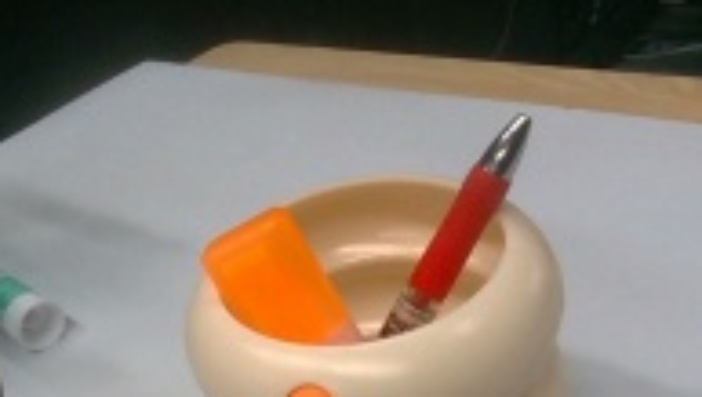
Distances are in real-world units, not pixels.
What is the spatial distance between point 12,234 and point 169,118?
15.7 cm

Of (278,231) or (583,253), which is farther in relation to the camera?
(583,253)

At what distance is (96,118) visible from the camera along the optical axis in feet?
2.033

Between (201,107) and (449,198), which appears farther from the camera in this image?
(201,107)

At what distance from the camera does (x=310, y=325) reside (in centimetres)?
20.7

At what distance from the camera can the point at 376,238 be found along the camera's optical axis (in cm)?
25.7

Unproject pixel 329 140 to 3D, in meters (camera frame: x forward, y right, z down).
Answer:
(0.507, -0.015, -0.036)

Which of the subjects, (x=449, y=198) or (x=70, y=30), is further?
(x=70, y=30)

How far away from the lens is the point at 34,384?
346 mm

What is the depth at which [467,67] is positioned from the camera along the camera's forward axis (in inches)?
24.11

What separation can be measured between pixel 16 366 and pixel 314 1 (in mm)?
1533

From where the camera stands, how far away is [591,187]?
0.404 meters

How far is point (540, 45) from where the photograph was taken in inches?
67.11

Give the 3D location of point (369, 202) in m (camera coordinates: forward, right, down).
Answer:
(0.251, 0.005, 0.002)

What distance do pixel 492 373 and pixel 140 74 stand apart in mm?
568

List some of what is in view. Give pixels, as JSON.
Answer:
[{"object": "tube", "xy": [5, 300]}]

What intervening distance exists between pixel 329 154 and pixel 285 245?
285 millimetres

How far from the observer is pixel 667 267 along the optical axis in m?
0.340
